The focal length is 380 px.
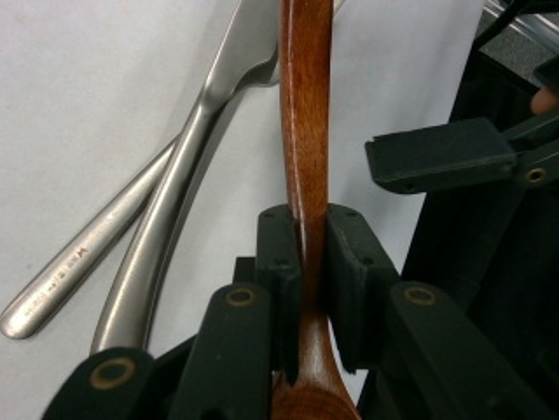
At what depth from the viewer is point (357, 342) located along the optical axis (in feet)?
0.24

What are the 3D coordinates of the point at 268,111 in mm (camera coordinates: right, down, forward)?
(-5, -43, 167)

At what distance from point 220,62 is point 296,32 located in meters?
0.06

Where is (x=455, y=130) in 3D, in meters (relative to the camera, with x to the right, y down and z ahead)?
(0.057, -0.026, 0.123)

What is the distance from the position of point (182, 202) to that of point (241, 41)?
0.07 meters

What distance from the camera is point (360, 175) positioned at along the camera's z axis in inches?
6.99

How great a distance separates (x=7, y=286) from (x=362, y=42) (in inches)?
7.18

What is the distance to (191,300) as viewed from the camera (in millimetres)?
150

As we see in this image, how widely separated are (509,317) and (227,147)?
18.0 centimetres

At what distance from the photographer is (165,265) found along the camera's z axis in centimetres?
14.8

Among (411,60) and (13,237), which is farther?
(411,60)

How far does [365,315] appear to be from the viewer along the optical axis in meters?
0.07

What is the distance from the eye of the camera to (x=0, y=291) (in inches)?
5.17

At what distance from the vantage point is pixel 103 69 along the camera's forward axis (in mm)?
149

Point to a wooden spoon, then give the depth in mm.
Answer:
(303, 132), 93 mm

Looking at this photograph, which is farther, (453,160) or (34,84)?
(34,84)

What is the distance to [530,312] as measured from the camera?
213 millimetres
